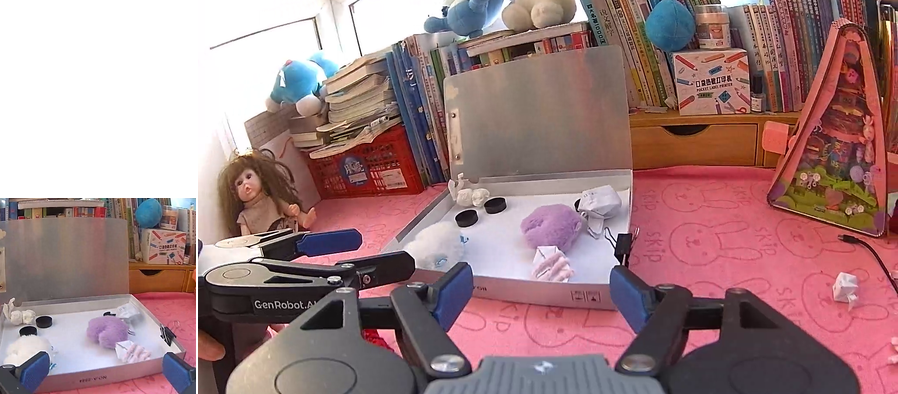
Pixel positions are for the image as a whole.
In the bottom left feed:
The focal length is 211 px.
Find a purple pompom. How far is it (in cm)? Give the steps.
Pixel: (107, 328)
Edge pixels: (86, 329), (128, 334)
Size in pixels = √((128 - 86)² + (334 - 329)²) = 42 px
Physical size ≈ 7.2 cm
Distance from the camera = focal length · physical size / size in pixels = 211 · 7.2 / 42 = 36.2 cm
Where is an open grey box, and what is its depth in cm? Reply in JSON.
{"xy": [96, 378], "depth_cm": 26.8}
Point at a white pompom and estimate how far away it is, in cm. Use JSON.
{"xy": [28, 349], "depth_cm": 27.4}
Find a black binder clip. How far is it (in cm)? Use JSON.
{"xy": [167, 333], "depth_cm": 34.9}
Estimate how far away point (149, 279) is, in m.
0.559
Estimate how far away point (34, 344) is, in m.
0.283
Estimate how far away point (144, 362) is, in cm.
28.4
